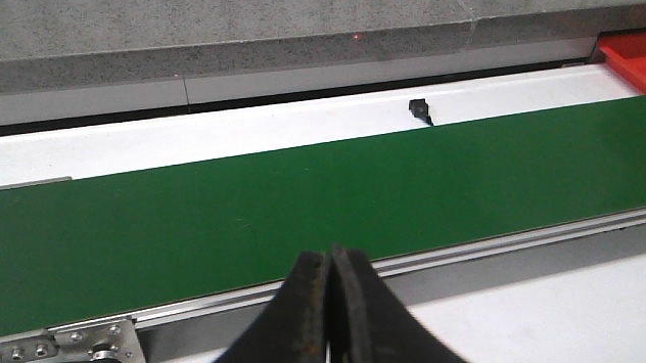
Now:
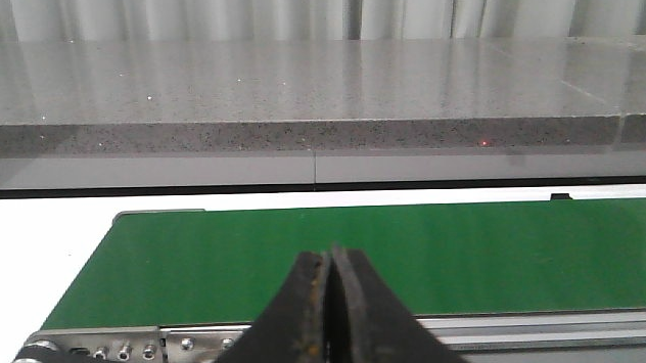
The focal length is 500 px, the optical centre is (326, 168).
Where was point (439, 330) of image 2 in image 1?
hidden
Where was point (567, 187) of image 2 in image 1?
[425, 88]
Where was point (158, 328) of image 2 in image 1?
[46, 330]
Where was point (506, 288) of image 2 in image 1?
[356, 238]
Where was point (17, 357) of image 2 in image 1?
out of view
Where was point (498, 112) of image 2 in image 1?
[363, 24]
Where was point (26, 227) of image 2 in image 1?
out of view
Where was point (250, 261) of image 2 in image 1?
[127, 237]
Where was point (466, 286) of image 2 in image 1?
[324, 240]
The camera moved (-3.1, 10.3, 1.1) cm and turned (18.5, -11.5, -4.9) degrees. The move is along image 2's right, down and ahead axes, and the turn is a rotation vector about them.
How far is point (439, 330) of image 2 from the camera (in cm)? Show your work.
Match in image 1: hidden, so can't triangulate
Depth by eye ≈ 31.8 cm
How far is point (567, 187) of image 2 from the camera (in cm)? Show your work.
Match in image 1: (425, 88)
Lens distortion: small
Without the rotation = (425, 88) rotated by (-18.5, 11.5, 4.9) degrees = (536, 265)
Disparity in y = 265 − 187 = 78 px
Pixels from centre = 265 − 168 = 97 px
Depth = (focal length × move down − pixels from centre × move ahead) / disparity = (500 × 10.3 − 97 × 1.1) / 78 = (5150 − 106.7) / 78 = 5043.3 / 78 = 64.7 cm
